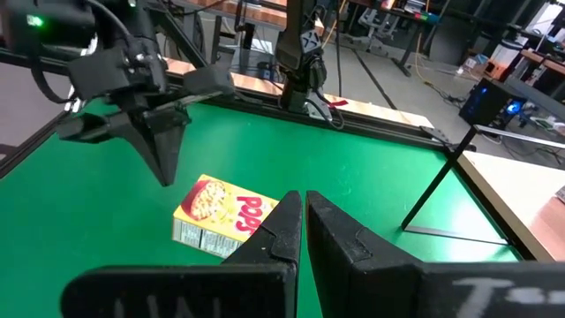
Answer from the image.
The spot at (x=152, y=206) is how far from the camera? Roughly is fine. Write numbers in words. thirty-five centimetres
Can you measure the spot at (x=152, y=206) to the spot at (x=247, y=39)? Roughly is fine. Write numbers in words. two hundred twenty-seven centimetres
From the camera, how far is the spot at (x=301, y=280)? Roughly is fine. Write numbers in words. thirty-two centimetres
At what distance from the camera does the spot at (x=495, y=257) appear? Roughly is fine. Write numbers in words. forty-three centimetres
If I'm looking through this camera, how far away is the spot at (x=247, y=39)? Roughly is fine. Write numbers in words. two hundred thirty-seven centimetres
Please tell me whether the spot at (x=231, y=126) or the spot at (x=267, y=98) is farther from the camera. the spot at (x=267, y=98)
